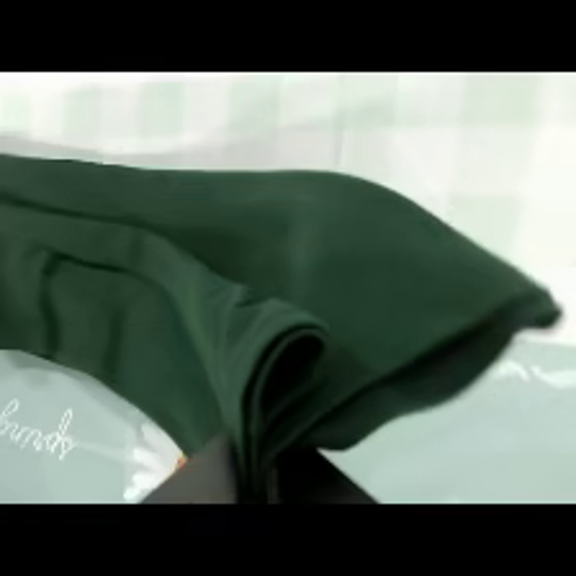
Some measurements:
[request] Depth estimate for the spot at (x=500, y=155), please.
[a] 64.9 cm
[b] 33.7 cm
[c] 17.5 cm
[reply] [b]
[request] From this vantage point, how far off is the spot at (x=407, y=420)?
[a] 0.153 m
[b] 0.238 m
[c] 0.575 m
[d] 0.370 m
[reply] [d]
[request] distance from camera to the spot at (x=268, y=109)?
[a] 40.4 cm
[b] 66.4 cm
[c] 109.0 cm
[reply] [a]
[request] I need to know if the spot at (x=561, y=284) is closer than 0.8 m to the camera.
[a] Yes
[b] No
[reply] [a]
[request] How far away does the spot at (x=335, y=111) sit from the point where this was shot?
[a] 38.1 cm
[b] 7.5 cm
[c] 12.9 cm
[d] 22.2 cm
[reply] [a]
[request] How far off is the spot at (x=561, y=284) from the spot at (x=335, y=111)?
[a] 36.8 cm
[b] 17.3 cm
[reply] [b]
